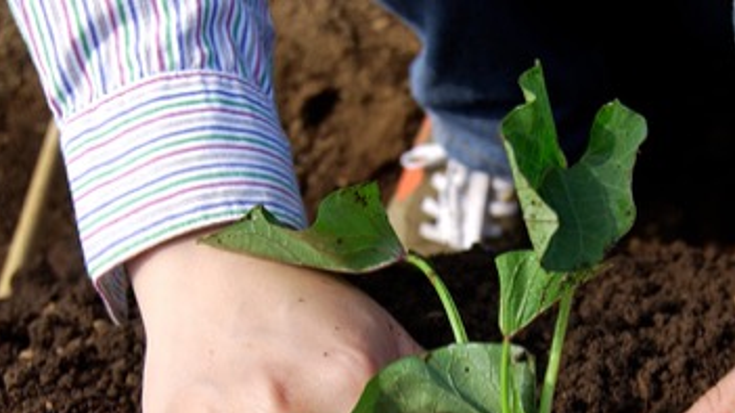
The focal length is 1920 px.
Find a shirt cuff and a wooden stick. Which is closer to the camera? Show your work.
Shirt cuff: pixel (172, 168), depth ≈ 68.2 cm
Wooden stick: pixel (30, 212), depth ≈ 94.7 cm
Depths: 68.2 < 94.7
Answer: shirt cuff
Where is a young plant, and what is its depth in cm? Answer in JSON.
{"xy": [526, 292], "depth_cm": 58.9}
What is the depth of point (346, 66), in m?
1.028
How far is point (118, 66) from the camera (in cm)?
68.9
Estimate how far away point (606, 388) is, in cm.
68.9
